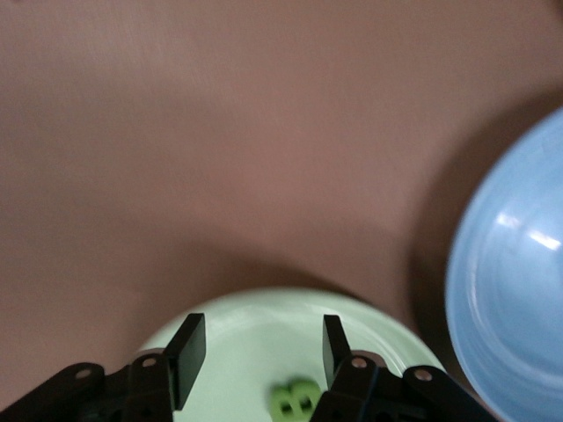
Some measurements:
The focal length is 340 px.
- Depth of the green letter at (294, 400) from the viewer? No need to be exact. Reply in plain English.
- Close to 8 in.
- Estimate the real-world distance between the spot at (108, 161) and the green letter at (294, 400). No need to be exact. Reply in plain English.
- Close to 7 in.
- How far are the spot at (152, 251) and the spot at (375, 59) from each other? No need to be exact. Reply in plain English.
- They're about 6 in apart.
